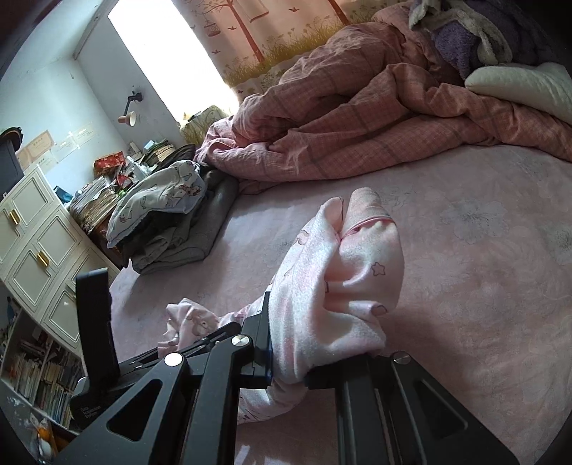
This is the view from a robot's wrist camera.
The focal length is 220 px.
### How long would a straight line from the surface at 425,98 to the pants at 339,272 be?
It comes to 37.4 centimetres.

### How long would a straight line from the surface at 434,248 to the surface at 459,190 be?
It comes to 10.3 centimetres.

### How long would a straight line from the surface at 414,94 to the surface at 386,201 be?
It comes to 22.5 centimetres.

